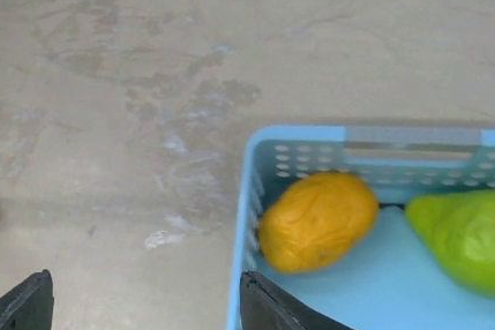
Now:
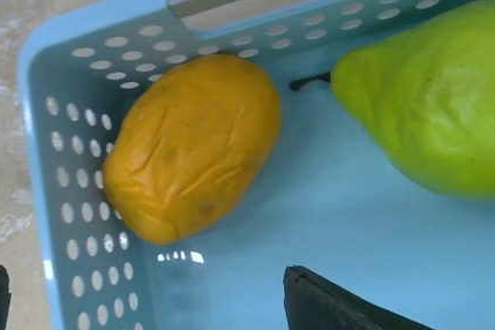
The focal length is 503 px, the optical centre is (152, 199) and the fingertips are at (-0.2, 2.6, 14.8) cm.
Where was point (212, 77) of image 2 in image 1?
[346, 185]
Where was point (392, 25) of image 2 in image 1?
[447, 188]
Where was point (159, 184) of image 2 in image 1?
[304, 233]
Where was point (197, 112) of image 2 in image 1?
[335, 201]
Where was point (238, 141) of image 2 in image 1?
[353, 224]
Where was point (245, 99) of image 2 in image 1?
[362, 202]
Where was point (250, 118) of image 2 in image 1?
[363, 213]
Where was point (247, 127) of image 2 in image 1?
[360, 218]
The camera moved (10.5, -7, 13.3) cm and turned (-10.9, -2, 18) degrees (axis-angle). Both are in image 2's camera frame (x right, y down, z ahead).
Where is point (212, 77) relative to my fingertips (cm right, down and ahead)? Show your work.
Match in image 1: (346, 185)
Lens distortion: small
With the camera's turn undone = (346, 185) rotated by (10.9, 2, -18) degrees = (344, 22)
Disparity in x = 344 - 212 = 132 px
Pixels from centre = 344 - 152 = 192 px
Depth = (focal length * move right - pixels from centre * move ahead) / disparity = (503 * 10.5 - 192 * 13.3) / 132 = (5281.5 - 2553.6) / 132 = 2727.9 / 132 = 20.7 cm
Right of the camera = (x - centre x) * depth / focal length = (212 - 152) * 20.7 / 503 = 2.5 cm
Down from the camera = (y - centre y) * depth / focal length = (77 - 199) * 20.7 / 503 = -5.0 cm
From the fingertips = (right, down, depth) - fingertips = (2.5, -5.0, 20.7) - (-0.2, 2.6, 14.8) = (2.7, -7.6, 5.9) cm
Would closing now pinch that exact spot? no
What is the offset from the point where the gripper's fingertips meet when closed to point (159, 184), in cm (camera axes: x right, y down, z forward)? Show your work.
Match in image 1: (304, 233)
Lens distortion: small
With the camera's turn undone = (304, 233) rotated by (10.9, 2, -18) degrees = (313, 85)
Disparity in x = 313 - 159 = 154 px
Pixels from centre = 313 - 152 = 161 px
Depth = (focal length * move right - pixels from centre * move ahead) / disparity = (503 * 10.5 - 161 * 13.3) / 154 = (5281.5 - 2141.3) / 154 = 3140.2 / 154 = 20.4 cm
Right of the camera = (x - centre x) * depth / focal length = (159 - 152) * 20.4 / 503 = 0.3 cm
Down from the camera = (y - centre y) * depth / focal length = (184 - 199) * 20.4 / 503 = -0.6 cm
From the fingertips = (right, down, depth) - fingertips = (0.3, -0.6, 20.4) - (-0.2, 2.6, 14.8) = (0.5, -3.2, 5.6) cm
Would closing now pinch that exact spot? no
